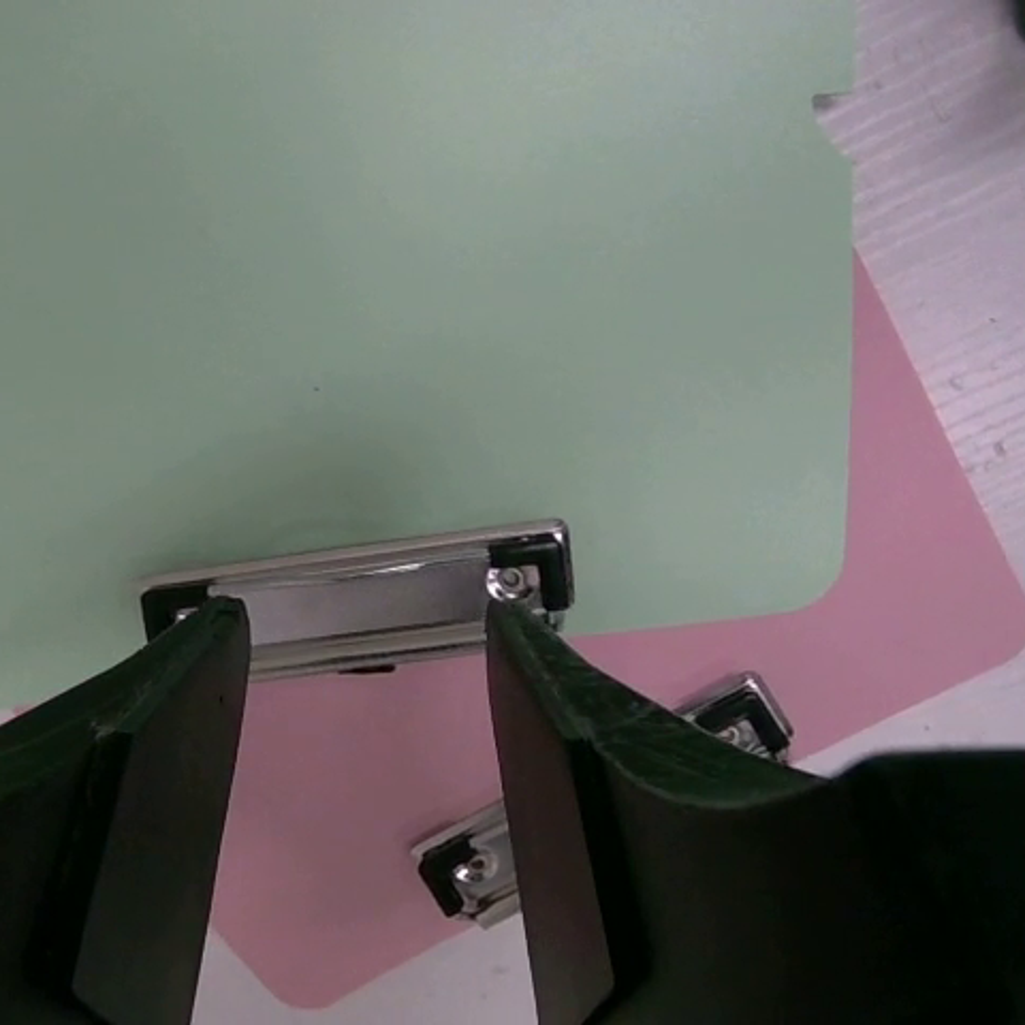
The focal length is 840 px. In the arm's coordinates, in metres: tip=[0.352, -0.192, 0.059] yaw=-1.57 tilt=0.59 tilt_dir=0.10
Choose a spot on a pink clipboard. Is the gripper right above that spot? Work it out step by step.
Pink clipboard: at (355, 763)
Where the gripper would land: (381, 543)
Offset right in the picture ≈ -0.007 m
Offset up in the picture ≈ -0.059 m
Picture right, in the arm's axes = (cos(yaw), sin(yaw)) = (cos(-1.57), sin(-1.57)) = (0.001, -1.000)
Picture up, in the arm's axes = (-sin(yaw), cos(yaw)) = (1.000, 0.001)
Move = offset right * picture right + offset up * picture up = -0.007 * (0.001, -1.000) + (-0.059) * (1.000, 0.001) = (-0.059, 0.007) m
Target = tip + move = (0.352, -0.192) + (-0.059, 0.007) = (0.293, -0.185) m
Length of the move = sqrt((-0.059)^2 + 0.007^2) = 0.059 m
Lined up (within 0.02 m)? 0.059 >= 0.02, so no
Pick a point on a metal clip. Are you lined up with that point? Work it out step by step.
Metal clip: at (370, 607)
Where the gripper would land: (381, 543)
Offset right in the picture ≈ -0.002 m
Offset up in the picture ≈ -0.016 m
Picture right, in the arm's axes = (cos(yaw), sin(yaw)) = (cos(-1.57), sin(-1.57)) = (0.001, -1.000)
Picture up, in the arm's axes = (-sin(yaw), cos(yaw)) = (1.000, 0.001)
Move = offset right * picture right + offset up * picture up = -0.002 * (0.001, -1.000) + (-0.016) * (1.000, 0.001) = (-0.016, 0.002) m
Target = tip + move = (0.352, -0.192) + (-0.016, 0.002) = (0.336, -0.190) m
Length of the move = sqrt((-0.016)^2 + 0.002^2) = 0.016 m
Lined up (within 0.02 m)? 0.016 < 0.02, so yes
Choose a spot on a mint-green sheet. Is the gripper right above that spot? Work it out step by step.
Mint-green sheet: at (156, 287)
Where the gripper would land: (381, 543)
Offset right in the picture ≈ -0.045 m
Offset up in the picture ≈ 0.056 m
Picture right, in the arm's axes = (cos(yaw), sin(yaw)) = (cos(-1.57), sin(-1.57)) = (0.001, -1.000)
Picture up, in the arm's axes = (-sin(yaw), cos(yaw)) = (1.000, 0.001)
Move = offset right * picture right + offset up * picture up = -0.045 * (0.001, -1.000) + 0.056 * (1.000, 0.001) = (0.056, 0.045) m
Target = tip + move = (0.352, -0.192) + (0.056, 0.045) = (0.408, -0.147) m
Length of the move = sqrt(0.056^2 + 0.045^2) = 0.072 m
Lined up (within 0.02 m)? 0.072 >= 0.02, so no
